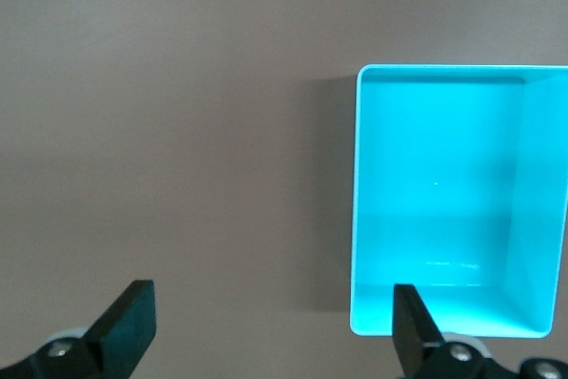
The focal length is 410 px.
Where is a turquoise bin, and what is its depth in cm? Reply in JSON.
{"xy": [465, 146], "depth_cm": 54.8}
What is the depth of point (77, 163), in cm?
56.2
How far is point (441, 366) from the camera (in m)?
0.10
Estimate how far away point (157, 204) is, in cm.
57.0
